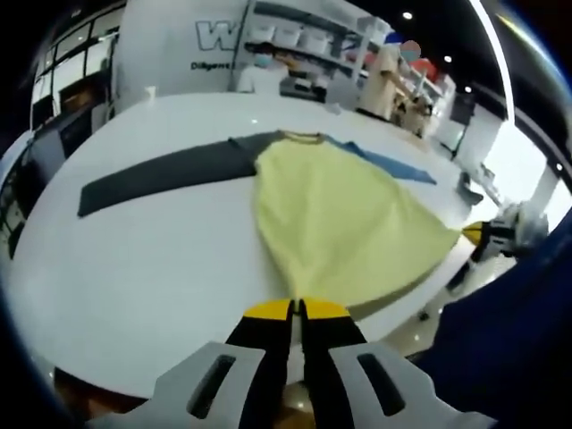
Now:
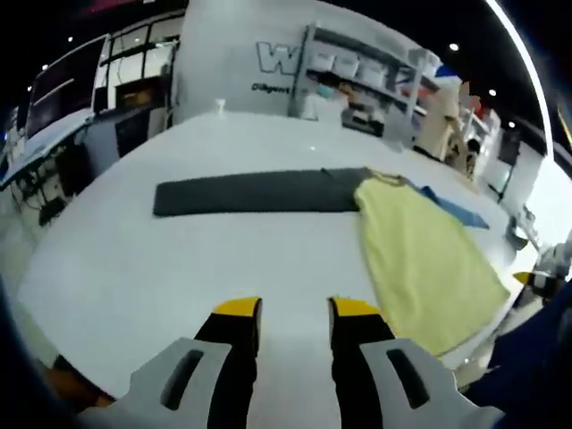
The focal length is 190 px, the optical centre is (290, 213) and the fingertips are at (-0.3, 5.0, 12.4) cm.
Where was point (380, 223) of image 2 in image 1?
[279, 184]
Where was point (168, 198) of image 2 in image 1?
[91, 196]
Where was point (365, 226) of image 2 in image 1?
[260, 188]
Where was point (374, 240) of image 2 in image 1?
[266, 201]
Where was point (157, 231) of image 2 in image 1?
[81, 229]
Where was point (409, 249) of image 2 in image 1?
[314, 204]
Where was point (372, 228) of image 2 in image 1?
[266, 189]
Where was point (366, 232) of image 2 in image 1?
[260, 194]
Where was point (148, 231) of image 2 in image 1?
[75, 232]
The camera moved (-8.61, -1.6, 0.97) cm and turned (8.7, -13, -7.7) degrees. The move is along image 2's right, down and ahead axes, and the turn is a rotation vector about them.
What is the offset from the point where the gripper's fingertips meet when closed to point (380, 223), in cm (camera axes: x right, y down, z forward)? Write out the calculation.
Same point in image 1: (279, 184)
Lens distortion: too large to triangulate
Depth ≈ 27.3 cm
Right of the camera ≈ 13.9 cm
Down from the camera ≈ 1.5 cm
Offset = (right, down, depth) − fingertips = (13.9, 1.5, 27.3) − (-0.3, 5.0, 12.4) = (14.2, -3.5, 14.9) cm
Would closing now pinch that exact spot? no
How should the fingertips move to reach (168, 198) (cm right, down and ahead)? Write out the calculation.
Same point in image 1: (91, 196)
Lens distortion: too large to triangulate
Depth ≈ 24.1 cm
Right of the camera ≈ -18.2 cm
Down from the camera ≈ -2.2 cm
Offset = (right, down, depth) − fingertips = (-18.2, -2.2, 24.1) − (-0.3, 5.0, 12.4) = (-17.9, -7.2, 11.7) cm
Would closing now pinch that exact spot? no
